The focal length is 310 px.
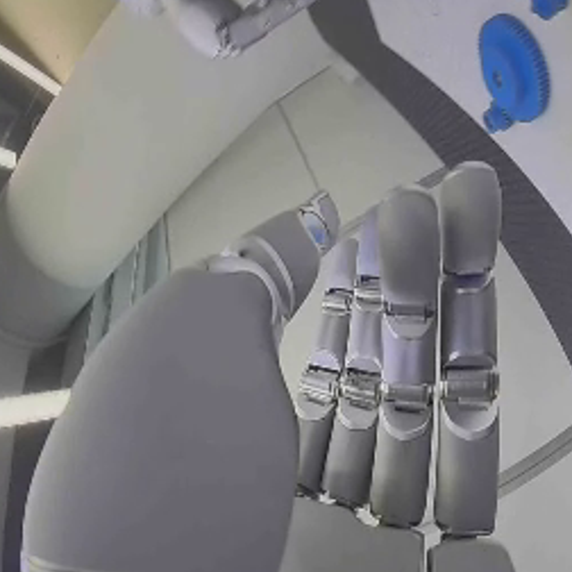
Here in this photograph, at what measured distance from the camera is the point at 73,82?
1.035 metres

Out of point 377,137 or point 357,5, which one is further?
point 377,137

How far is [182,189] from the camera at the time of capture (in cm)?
151.4

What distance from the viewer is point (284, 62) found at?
1326 mm

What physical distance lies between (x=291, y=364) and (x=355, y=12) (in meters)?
0.828

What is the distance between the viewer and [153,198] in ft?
4.763

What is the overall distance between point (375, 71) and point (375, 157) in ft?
2.726

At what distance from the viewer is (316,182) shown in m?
1.337

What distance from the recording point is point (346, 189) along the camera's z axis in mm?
1255

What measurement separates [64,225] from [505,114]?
166.0cm

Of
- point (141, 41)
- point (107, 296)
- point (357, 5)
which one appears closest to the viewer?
point (357, 5)

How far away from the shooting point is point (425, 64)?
296mm

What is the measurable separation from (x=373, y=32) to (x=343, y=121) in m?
1.098

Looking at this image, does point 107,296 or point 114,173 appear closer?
point 114,173

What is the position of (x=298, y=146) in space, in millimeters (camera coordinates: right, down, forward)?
(66, -555, 1484)

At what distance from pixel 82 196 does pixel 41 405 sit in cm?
79.3

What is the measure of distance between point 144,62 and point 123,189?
1.612 feet

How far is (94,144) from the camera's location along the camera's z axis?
1153mm

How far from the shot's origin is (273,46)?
1214mm

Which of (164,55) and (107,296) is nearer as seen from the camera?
(164,55)

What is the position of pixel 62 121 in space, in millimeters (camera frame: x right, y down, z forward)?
(-959, -603, 1071)

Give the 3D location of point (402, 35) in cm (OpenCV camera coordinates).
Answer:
(13.6, -23.1, 30.3)

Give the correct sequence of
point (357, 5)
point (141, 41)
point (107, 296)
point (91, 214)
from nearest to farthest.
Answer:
point (357, 5) < point (141, 41) < point (91, 214) < point (107, 296)
